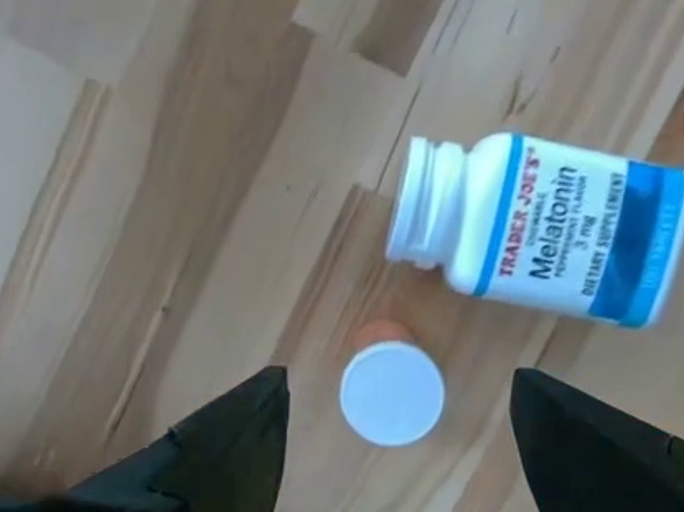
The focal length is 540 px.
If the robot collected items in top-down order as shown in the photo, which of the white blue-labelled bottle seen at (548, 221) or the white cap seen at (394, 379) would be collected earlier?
the white blue-labelled bottle
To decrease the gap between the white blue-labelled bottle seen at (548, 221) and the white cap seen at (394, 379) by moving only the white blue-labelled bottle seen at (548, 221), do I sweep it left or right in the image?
left
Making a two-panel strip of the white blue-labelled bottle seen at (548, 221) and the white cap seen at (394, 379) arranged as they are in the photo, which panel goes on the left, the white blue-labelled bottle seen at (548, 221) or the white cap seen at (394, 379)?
the white cap
